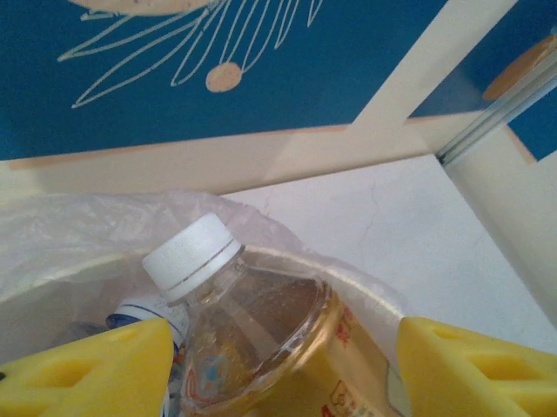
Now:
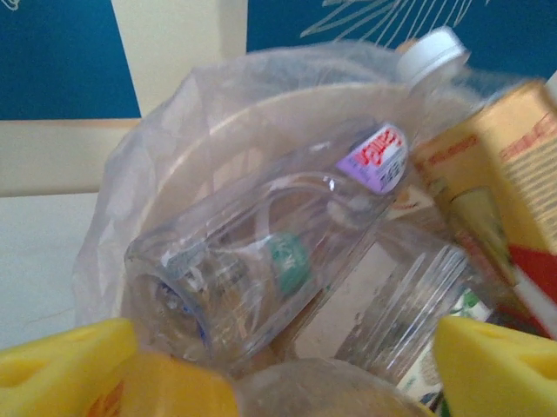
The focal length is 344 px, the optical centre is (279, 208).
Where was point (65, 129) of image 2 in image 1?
out of view
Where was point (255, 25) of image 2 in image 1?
out of view
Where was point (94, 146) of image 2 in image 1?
out of view
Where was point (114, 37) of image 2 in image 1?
out of view
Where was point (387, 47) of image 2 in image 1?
[197, 71]
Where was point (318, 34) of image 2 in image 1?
[87, 59]
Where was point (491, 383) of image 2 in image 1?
on the gripper
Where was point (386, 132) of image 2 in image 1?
hidden
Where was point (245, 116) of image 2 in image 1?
out of view
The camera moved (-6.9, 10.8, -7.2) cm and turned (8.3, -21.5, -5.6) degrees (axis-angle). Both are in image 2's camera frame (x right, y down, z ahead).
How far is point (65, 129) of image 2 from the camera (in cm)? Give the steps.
In image 1: out of view, so can't triangulate
Depth ≈ 40.8 cm
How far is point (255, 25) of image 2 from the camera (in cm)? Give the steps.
In image 1: out of view, so can't triangulate
Depth ≈ 34.4 cm
